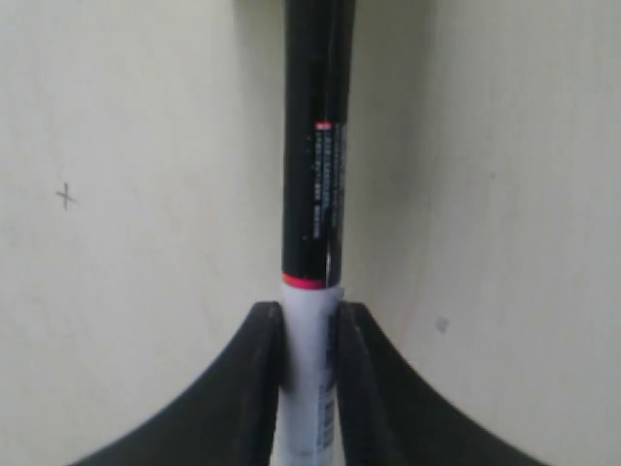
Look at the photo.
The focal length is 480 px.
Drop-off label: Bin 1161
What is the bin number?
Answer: The bin number is 1161.
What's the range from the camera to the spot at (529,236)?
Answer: Depth: 13.1 cm.
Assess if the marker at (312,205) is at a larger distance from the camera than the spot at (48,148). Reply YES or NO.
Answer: NO
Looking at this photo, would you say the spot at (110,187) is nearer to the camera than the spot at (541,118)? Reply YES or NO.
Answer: NO
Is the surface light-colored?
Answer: Yes, it is.
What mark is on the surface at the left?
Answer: A small dark cross.
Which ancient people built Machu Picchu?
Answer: The Inca built Machu Picchu.
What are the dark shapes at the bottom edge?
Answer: They look like the two fingers of the gripper.
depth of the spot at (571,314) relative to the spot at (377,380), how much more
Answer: The spot at (571,314) is 5.1 cm farther back.
